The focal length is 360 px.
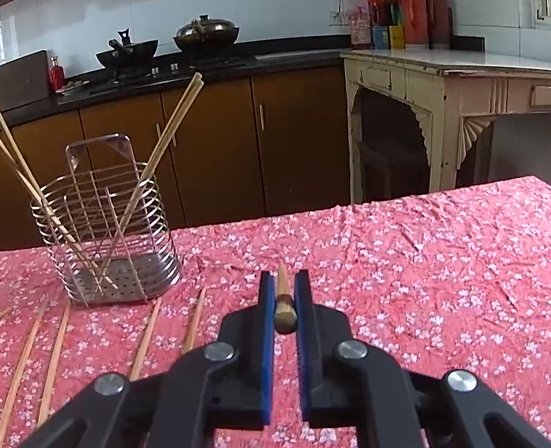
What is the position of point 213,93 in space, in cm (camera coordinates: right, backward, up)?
(-25.5, -135.2, 52.4)

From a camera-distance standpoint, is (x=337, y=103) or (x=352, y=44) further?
(x=352, y=44)

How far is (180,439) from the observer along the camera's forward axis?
0.164 ft

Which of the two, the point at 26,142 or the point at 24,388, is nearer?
the point at 24,388

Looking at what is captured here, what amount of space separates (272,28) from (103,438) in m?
2.031

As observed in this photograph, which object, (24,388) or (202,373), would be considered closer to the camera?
(202,373)

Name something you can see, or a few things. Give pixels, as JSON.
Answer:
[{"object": "basket", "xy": [110, 241]}]

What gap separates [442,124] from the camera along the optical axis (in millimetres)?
714

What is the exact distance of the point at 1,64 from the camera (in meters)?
1.533

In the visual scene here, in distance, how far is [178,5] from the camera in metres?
1.607

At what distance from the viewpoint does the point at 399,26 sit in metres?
1.600

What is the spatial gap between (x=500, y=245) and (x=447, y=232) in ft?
0.249

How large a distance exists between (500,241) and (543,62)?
1.090 m

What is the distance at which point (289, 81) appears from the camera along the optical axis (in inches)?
54.17

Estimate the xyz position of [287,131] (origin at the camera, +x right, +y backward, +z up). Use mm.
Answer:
(49, -1480, 392)

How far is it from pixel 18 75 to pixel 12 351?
201.2cm

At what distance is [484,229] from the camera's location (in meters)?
0.423

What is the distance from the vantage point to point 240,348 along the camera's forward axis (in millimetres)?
80
